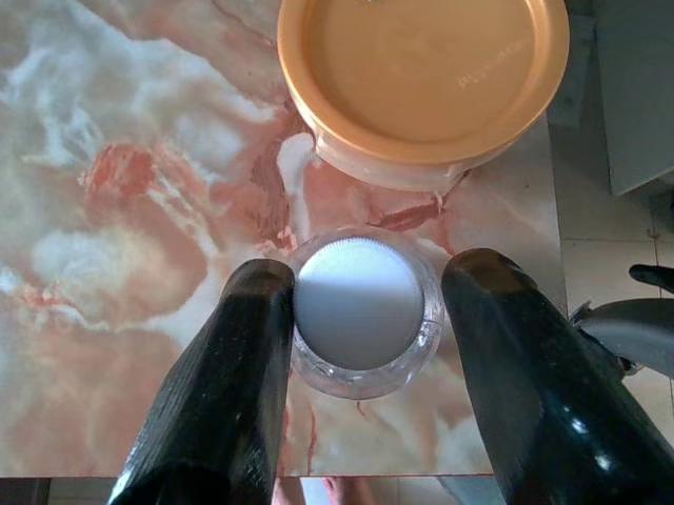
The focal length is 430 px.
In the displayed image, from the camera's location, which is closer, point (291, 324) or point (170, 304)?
point (291, 324)

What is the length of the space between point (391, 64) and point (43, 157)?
7.89 inches

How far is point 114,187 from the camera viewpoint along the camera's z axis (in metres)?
0.24

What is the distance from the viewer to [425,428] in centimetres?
21.3

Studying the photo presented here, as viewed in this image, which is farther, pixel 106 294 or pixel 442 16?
pixel 106 294

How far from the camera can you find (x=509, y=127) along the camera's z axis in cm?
17.7

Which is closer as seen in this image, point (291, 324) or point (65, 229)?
point (291, 324)

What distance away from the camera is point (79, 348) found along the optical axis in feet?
0.74

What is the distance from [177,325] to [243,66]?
0.492 ft

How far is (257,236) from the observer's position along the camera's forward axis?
0.755ft

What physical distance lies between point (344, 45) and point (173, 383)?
0.559 feet

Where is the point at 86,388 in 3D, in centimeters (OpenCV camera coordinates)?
(-13.3, 7.2, 22.3)

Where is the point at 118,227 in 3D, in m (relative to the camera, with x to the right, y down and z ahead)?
(-0.121, -0.013, 0.234)

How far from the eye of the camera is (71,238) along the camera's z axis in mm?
234

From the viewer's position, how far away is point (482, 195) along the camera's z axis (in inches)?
9.01

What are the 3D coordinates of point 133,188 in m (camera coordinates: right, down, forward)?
(-0.114, -0.035, 0.236)

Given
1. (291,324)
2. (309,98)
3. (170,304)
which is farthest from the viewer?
(170,304)

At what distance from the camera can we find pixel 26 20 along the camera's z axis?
0.833 ft

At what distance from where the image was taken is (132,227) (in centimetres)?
23.3

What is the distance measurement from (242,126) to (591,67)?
1.03 meters

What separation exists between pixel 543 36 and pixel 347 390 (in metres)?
0.17

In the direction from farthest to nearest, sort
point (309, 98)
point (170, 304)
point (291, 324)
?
point (170, 304), point (309, 98), point (291, 324)

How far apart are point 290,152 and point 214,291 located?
8.7 centimetres
